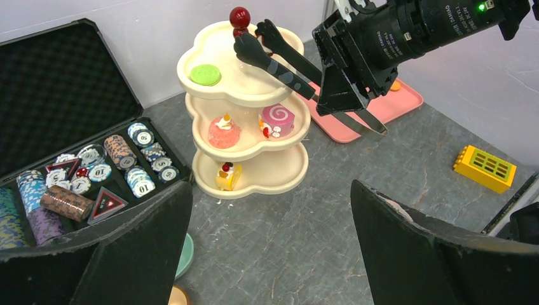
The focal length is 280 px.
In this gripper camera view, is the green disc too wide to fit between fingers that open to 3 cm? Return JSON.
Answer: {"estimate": true}
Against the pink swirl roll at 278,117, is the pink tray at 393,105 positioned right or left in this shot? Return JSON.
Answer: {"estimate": "right"}
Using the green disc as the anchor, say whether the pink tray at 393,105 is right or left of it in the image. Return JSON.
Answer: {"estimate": "right"}
